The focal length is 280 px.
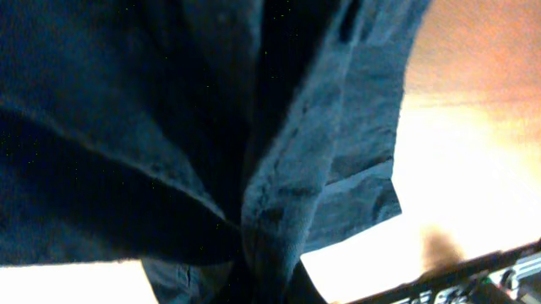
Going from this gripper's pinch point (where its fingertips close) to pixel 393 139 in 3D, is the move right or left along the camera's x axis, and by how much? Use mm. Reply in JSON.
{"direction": "right", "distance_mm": 154}

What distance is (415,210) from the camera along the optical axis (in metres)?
0.42

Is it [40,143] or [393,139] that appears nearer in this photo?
[40,143]

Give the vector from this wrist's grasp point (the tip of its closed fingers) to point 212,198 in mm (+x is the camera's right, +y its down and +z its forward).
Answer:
(-59, 13, 183)

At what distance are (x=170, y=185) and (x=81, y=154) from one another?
79 millimetres

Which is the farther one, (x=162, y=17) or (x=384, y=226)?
(x=384, y=226)

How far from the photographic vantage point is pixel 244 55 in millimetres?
237

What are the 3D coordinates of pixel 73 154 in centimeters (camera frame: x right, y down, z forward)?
(-17.1, 0.1, 23.4)

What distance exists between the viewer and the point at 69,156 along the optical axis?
0.23 metres

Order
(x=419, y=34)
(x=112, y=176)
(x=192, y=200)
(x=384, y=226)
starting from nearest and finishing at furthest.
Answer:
1. (x=112, y=176)
2. (x=192, y=200)
3. (x=419, y=34)
4. (x=384, y=226)

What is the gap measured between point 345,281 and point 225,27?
0.41 meters

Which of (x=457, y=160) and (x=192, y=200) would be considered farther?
(x=457, y=160)

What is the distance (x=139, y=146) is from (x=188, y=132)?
0.04m

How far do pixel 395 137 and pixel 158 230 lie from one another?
293 millimetres

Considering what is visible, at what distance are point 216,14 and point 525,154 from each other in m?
0.52

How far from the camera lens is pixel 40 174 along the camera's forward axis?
0.23 m

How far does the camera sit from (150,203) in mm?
261

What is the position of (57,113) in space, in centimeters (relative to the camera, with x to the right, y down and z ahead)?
(-17.3, -3.2, 21.9)

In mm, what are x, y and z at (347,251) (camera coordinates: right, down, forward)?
(112, 147, 409)

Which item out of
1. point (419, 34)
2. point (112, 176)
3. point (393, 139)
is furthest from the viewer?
point (393, 139)

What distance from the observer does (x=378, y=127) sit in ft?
1.08

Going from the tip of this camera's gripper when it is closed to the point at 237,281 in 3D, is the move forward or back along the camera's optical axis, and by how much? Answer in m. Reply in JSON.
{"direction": "back", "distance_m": 0.032}

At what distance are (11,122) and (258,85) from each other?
199 millimetres

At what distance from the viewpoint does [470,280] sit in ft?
1.67

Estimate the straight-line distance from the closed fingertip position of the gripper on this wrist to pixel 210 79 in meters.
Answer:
0.18

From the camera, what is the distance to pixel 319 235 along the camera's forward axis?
364mm

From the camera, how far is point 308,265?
0.40 m
